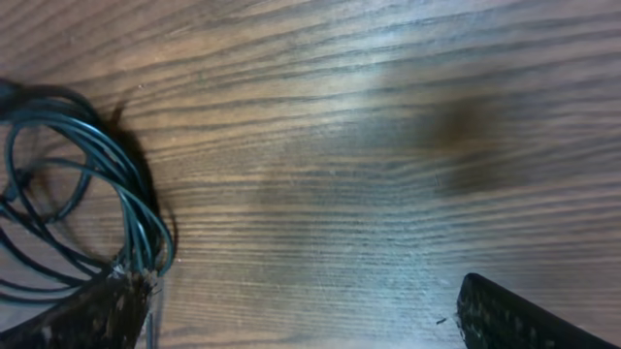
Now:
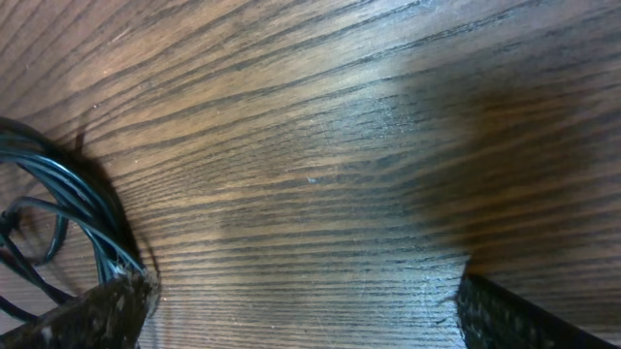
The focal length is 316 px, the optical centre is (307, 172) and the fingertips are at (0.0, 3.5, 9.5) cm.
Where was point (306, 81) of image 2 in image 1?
[340, 97]
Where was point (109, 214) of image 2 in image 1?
[140, 182]
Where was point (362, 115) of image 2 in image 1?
[380, 129]
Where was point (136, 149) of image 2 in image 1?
[175, 129]
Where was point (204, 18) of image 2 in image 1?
[261, 32]
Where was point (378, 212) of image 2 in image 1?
[381, 202]
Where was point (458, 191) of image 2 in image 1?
[442, 191]
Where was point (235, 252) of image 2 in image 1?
[255, 224]
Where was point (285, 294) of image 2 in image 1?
[294, 260]
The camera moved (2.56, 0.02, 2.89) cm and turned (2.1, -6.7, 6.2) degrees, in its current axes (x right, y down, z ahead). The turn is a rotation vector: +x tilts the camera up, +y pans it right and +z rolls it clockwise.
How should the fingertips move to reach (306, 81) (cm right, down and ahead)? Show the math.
Match in image 1: (340, 97)
Lens distortion: small
Corrected for the turn = (340, 97) rotated by (-2.1, 6.7, -6.2) degrees = (370, 103)
Shift in x = 370 - 306 = 64 px
Pixels from centre = 370 - 307 = 63 px
Depth = (focal length × move right - pixels from centre × move ahead) / shift = (316 × 2.56 - 63 × 2.89) / 64 = (808.96 - 182.07) / 64 = 626.89 / 64 = 9.8 cm
Right of the camera = (x - centre x) × depth / focal length = (306 - 307) × 9.8 / 316 = 0.0 cm
Down from the camera = (y - centre y) × depth / focal length = (81 - 172) × 9.8 / 316 = -2.8 cm
From the fingertips = (right, down, depth) - fingertips = (0.0, -2.8, 9.8) - (0.0, 3.5, 9.5) = (0.0, -6.3, 0.3) cm
Is that point where the fingertips would close? no
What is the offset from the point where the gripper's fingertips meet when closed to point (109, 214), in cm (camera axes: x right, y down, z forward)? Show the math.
Match in image 1: (140, 182)
Lens distortion: small
Corrected for the turn = (140, 182) rotated by (-2.1, 6.7, -6.2) degrees = (187, 208)
Shift in x = 187 - 109 = 78 px
Pixels from centre = 187 - 307 = -120 px
Depth = (focal length × move right - pixels from centre × move ahead) / shift = (316 × 2.56 - (-120) × 2.89) / 78 = (808.96 - (-346.8)) / 78 = 1155.76 / 78 = 14.8 cm
Right of the camera ≈ -9.4 cm
Down from the camera ≈ 2.0 cm
From the fingertips = (right, down, depth) - fingertips = (-9.4, 2.0, 14.8) - (0.0, 3.5, 9.5) = (-9.4, -1.5, 5.3) cm
Is that point where the fingertips would close? no
